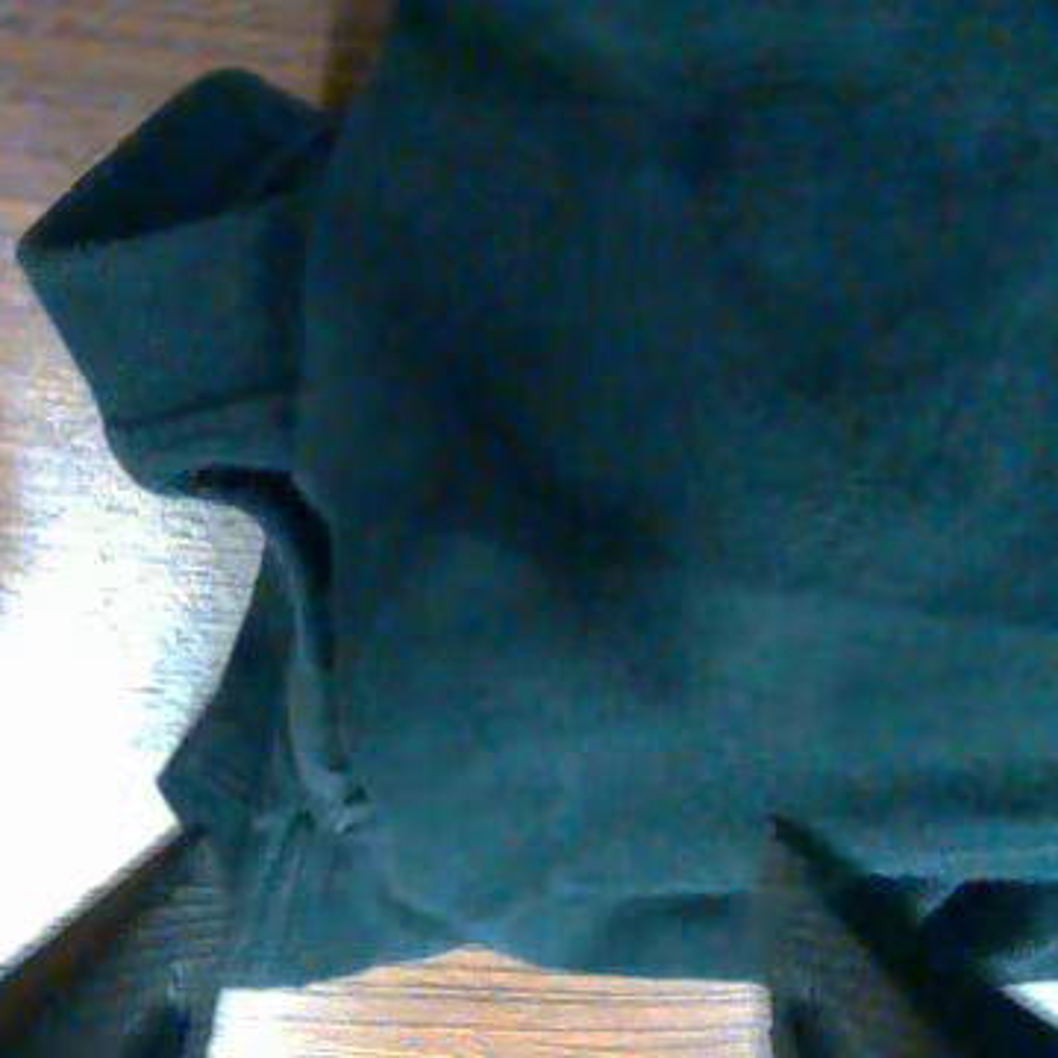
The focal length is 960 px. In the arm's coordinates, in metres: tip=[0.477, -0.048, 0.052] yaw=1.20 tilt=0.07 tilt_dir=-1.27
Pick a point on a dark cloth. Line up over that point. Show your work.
Dark cloth: at (792, 371)
Where the gripper would land: (504, 669)
Gap right in the picture ≈ 0.034 m
Gap up in the picture ≈ 0.036 m
Picture right, in the arm's axes = (cos(yaw), sin(yaw)) = (cos(1.20), sin(1.20)) = (0.362, 0.932)
Picture up, in the arm's axes = (-sin(yaw), cos(yaw)) = (-0.932, 0.362)
Move = gap right × picture right + gap up × picture up = 0.034 × (0.362, 0.932) + 0.036 × (-0.932, 0.362) = (-0.021, 0.045) m
Target = tip + move = (0.477, -0.048) + (-0.021, 0.045) = (0.456, -0.003) m
Distance to move = √((-0.021)² + 0.045²) = 0.050 m
Already lined up (within 0.02 m)? 0.050 ≥ 0.02, so no
